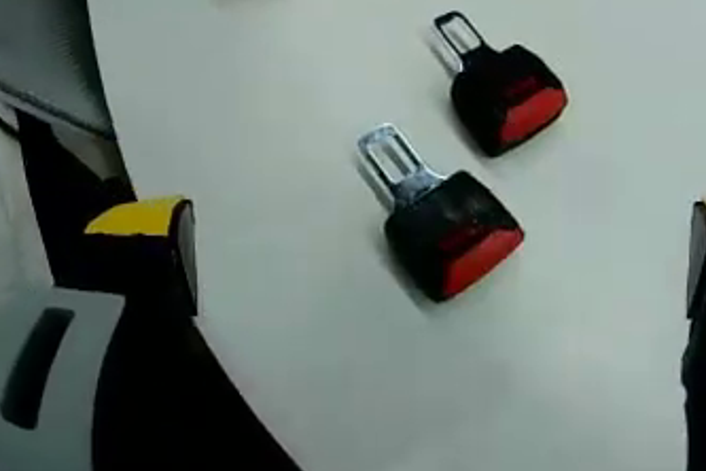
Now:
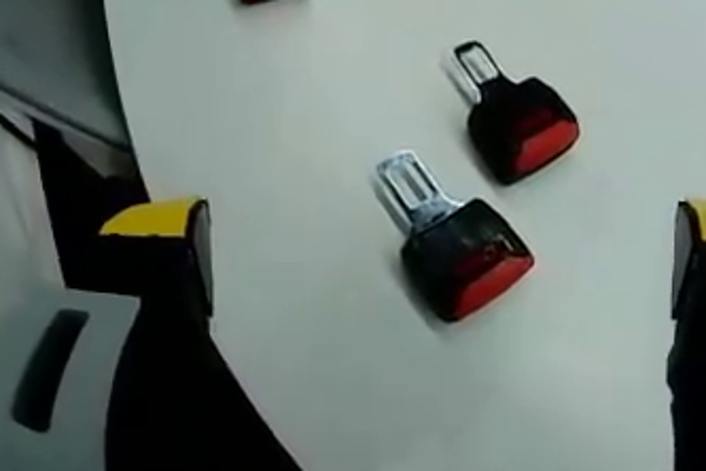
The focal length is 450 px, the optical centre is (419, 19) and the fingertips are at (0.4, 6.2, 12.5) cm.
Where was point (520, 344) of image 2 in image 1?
[514, 323]
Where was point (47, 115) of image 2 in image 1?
[29, 104]
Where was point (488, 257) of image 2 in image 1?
[475, 232]
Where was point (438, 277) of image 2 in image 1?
[424, 254]
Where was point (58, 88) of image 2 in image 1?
[40, 77]
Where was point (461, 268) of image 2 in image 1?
[447, 244]
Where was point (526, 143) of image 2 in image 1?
[512, 112]
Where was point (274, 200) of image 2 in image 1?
[256, 181]
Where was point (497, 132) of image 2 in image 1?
[481, 102]
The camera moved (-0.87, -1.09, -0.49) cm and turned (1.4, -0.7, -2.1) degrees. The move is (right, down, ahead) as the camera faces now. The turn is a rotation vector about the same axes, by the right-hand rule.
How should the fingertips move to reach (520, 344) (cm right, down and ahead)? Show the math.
Same point in image 1: (514, 323)
Lens distortion: too large to triangulate
Estimated depth ≈ 17.3 cm
Right of the camera ≈ 4.9 cm
Down from the camera ≈ 15.9 cm
Offset = (right, down, depth) - fingertips = (4.9, 15.9, 17.3) - (0.4, 6.2, 12.5) = (4.5, 9.7, 4.8) cm
Would closing now pinch that exact spot? no
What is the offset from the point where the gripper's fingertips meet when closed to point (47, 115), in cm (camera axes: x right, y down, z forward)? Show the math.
Same point in image 1: (29, 104)
Lens distortion: too large to triangulate
Estimated depth ≈ 17.9 cm
Right of the camera ≈ -20.4 cm
Down from the camera ≈ 5.3 cm
Offset = (right, down, depth) - fingertips = (-20.4, 5.3, 17.9) - (0.4, 6.2, 12.5) = (-20.8, -0.9, 5.4) cm
Would closing now pinch that exact spot? no
